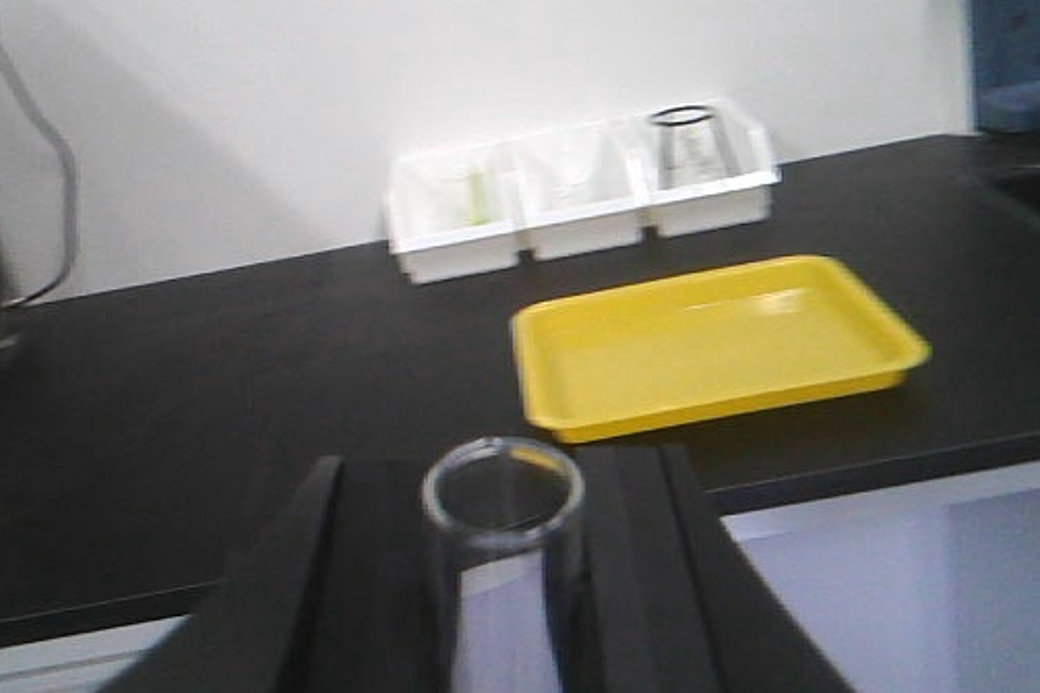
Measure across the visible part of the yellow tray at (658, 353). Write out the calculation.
Actual size ≈ 33.2 cm
Opposite edges: (521, 378), (891, 312)
Apparent size = √((891 − 521)² + (378 − 312)²) = 376 px
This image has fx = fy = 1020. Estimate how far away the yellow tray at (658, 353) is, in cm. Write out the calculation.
Distance from the camera = focal length × actual size / apparent size = 1020 × 33.2 / 376 = 90.1 cm
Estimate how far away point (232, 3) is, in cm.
132.6
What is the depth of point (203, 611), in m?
0.090
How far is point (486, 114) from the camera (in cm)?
140.4
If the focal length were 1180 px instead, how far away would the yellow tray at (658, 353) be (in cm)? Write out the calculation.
Distance from the camera = focal length × actual size / apparent size = 1180 × 33.2 / 376 = 104.2 cm
